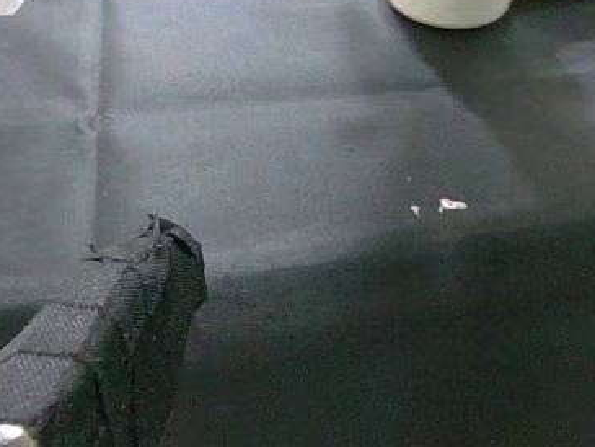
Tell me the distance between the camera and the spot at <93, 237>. 0.193 m
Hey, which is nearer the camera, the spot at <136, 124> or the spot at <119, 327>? the spot at <119, 327>
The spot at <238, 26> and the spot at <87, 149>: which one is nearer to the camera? the spot at <87, 149>
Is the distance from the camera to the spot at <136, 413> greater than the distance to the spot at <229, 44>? no
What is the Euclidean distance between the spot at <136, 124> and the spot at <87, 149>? 0.018 m
